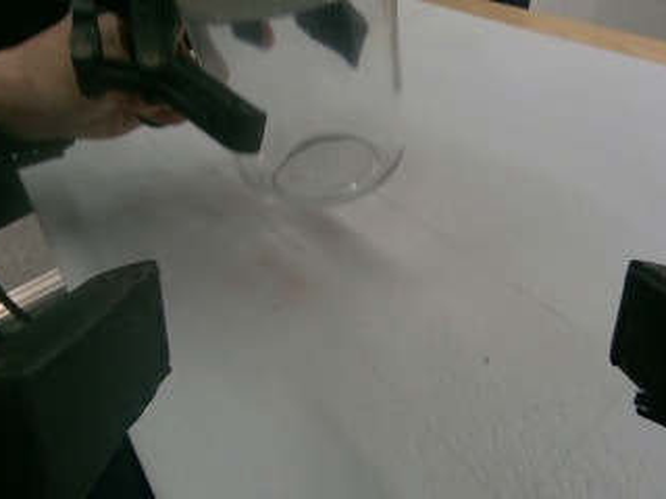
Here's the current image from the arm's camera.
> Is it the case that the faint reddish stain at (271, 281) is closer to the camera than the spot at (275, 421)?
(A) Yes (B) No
B
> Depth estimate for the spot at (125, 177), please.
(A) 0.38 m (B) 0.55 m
A
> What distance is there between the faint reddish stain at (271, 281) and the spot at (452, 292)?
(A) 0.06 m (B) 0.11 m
B
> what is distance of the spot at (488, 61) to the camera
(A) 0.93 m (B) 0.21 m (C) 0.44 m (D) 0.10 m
C
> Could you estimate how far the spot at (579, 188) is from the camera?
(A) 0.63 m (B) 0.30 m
B
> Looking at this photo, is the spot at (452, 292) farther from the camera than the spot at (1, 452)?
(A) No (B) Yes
B
